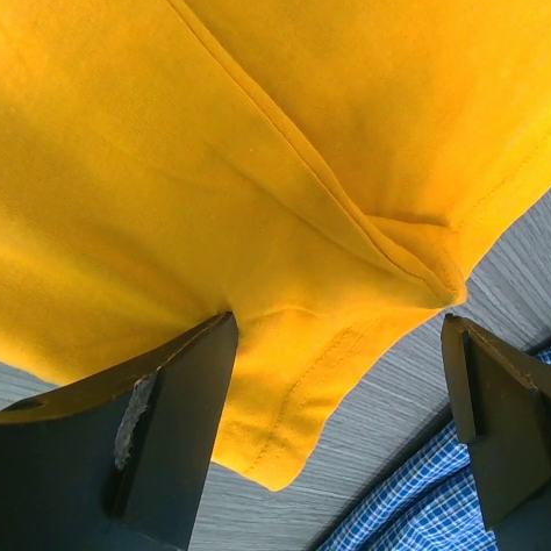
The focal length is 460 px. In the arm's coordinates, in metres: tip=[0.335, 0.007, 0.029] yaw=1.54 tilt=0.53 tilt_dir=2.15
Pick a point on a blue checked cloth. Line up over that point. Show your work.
Blue checked cloth: pixel (424, 509)
Spot straight below the gripper: (329, 316)
Gap right in the picture ~ 0.048 m
Gap up in the picture ~ -0.137 m
Picture right, in the arm's axes = (cos(yaw), sin(yaw)) = (cos(1.54), sin(1.54)) = (0.031, 1.000)
Picture up, in the arm's axes = (-sin(yaw), cos(yaw)) = (-1.000, 0.031)
Move = gap right * picture right + gap up * picture up = 0.048 * (0.031, 1.000) + (-0.137) * (-1.000, 0.031) = (0.138, 0.044) m
New position = tip + move = (0.335, 0.007) + (0.138, 0.044) = (0.473, 0.051) m
Length of the move = sqrt(0.138**2 + 0.044**2) = 0.145 m
Lined up to begin with (within 0.02 m)? 0.145 >= 0.02, so no
